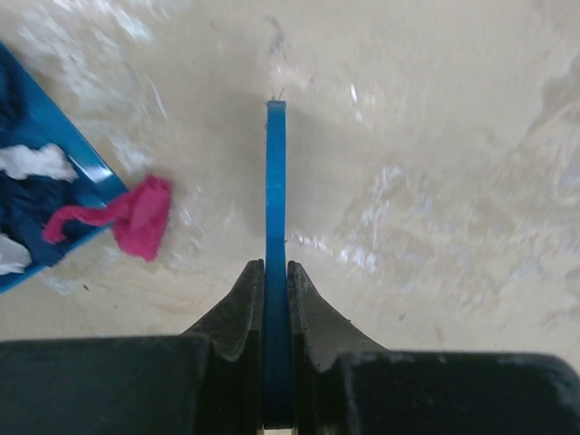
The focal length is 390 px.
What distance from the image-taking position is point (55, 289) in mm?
257

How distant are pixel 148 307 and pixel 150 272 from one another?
0.028 m

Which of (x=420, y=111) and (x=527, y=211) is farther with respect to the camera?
(x=527, y=211)

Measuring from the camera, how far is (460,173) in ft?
0.856

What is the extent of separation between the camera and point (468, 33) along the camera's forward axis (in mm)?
232

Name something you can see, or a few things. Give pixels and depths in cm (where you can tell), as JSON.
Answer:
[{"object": "small blue hand brush", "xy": [275, 181]}, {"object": "pink scrap", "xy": [138, 217], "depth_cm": 22.1}]

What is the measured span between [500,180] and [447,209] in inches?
1.57

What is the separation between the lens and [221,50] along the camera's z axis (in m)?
0.219

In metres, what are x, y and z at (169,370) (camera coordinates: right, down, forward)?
(-0.010, 0.013, 0.033)

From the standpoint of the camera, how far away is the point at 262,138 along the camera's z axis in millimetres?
238

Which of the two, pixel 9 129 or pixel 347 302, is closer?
pixel 9 129

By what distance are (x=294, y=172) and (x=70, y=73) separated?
139 millimetres

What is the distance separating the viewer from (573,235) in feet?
0.942

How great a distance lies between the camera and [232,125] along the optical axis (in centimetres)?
23.4

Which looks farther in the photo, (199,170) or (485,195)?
(485,195)

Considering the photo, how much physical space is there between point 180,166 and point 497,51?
0.202 meters

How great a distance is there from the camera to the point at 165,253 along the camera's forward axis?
0.842ft

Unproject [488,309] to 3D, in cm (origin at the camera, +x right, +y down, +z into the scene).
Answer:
(15.2, 7.0, 30.2)
